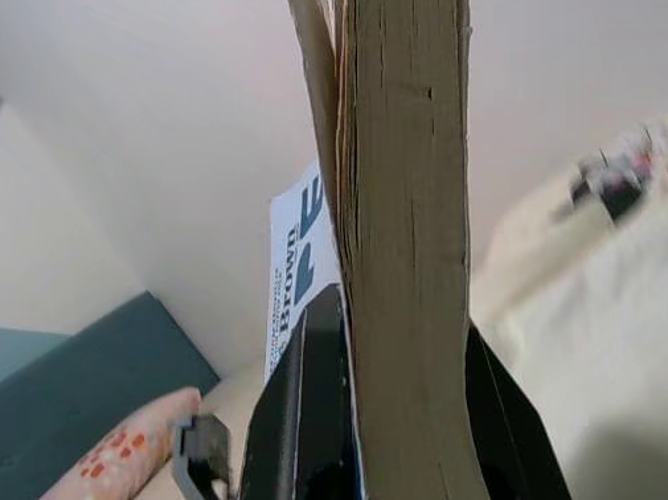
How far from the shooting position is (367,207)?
0.225 ft

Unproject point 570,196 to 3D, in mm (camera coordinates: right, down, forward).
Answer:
(405, -92, 908)

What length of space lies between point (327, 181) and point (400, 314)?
0.071 ft

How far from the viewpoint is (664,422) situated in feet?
0.99

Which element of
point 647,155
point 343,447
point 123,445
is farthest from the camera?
point 123,445

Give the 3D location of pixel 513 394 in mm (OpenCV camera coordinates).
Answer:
(25, 20, 75)

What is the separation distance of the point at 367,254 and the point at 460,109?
2.3cm

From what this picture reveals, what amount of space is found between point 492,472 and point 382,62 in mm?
54

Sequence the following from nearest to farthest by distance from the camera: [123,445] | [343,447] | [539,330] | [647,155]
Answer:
[343,447]
[539,330]
[647,155]
[123,445]

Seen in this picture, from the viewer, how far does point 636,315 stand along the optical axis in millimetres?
419

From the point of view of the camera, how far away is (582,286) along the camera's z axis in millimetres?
513

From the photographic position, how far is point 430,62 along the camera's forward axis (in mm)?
71

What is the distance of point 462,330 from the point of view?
0.07m

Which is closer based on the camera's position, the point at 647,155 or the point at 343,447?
the point at 343,447

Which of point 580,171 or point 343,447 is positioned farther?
point 580,171

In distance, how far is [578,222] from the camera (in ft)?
2.63

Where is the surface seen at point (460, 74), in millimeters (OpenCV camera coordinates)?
(17, -24, 71)

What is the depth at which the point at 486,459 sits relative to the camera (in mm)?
68

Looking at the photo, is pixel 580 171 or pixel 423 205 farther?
pixel 580 171

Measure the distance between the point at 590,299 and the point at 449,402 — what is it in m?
0.47

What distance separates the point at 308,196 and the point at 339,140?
0.13 meters

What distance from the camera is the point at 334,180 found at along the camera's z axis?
75 mm

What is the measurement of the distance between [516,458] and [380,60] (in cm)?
5.4
